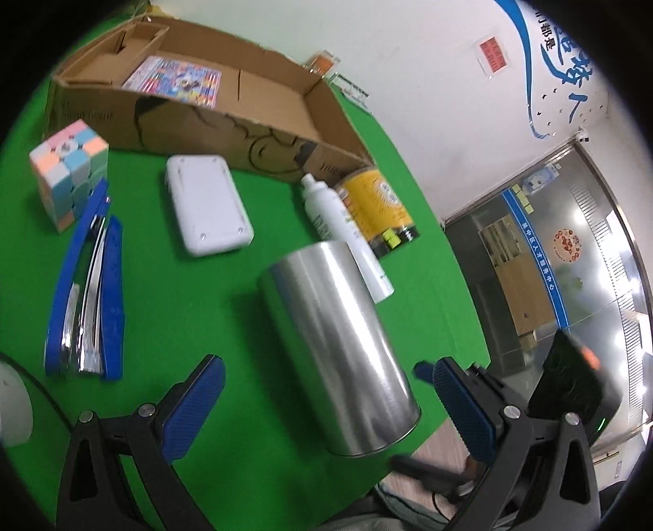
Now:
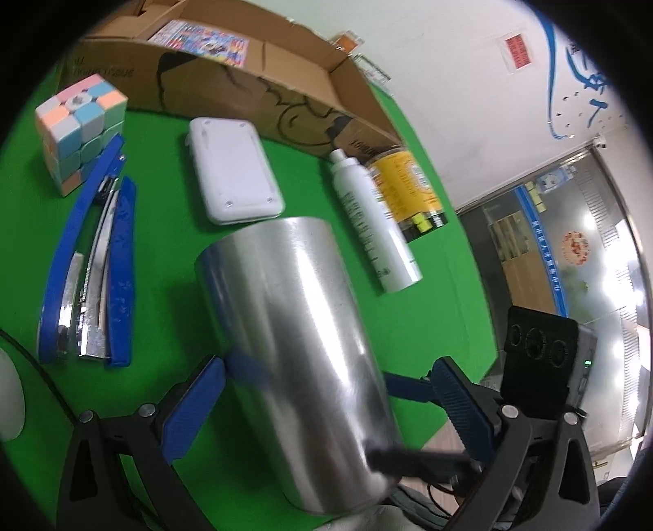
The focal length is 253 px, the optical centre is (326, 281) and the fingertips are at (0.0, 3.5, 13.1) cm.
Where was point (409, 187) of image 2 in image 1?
[378, 205]
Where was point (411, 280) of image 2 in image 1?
[383, 294]
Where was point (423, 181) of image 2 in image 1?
[392, 198]
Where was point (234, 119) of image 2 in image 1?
[206, 155]
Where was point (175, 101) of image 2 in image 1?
[152, 140]
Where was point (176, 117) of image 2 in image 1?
[155, 155]
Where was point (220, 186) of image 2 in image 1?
[194, 220]
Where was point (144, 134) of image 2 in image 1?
[127, 174]
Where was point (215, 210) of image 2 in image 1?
[191, 243]
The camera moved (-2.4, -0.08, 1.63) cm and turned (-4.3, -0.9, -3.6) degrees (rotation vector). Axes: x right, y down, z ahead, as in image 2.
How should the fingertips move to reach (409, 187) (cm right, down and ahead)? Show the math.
Match in image 1: (378, 205)
Lens distortion: too large to triangulate
Depth ≈ 27.6 cm
Right of the camera ≈ 9.9 cm
Down from the camera ≈ -11.3 cm
Offset = (right, down, depth) - fingertips = (9.9, -11.3, 27.6) - (0.0, 3.5, 13.1) = (9.9, -14.8, 14.5) cm
Would closing now pinch that exact spot? no
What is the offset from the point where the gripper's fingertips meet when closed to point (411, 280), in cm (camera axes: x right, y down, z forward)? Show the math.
Match in image 1: (383, 294)
Lens distortion: too large to triangulate
Depth ≈ 27.0 cm
Right of the camera ≈ 9.4 cm
Down from the camera ≈ -0.2 cm
Offset = (right, down, depth) - fingertips = (9.4, -0.2, 27.0) - (0.0, 3.5, 13.1) = (9.4, -3.7, 13.9) cm
Would closing now pinch that exact spot? no
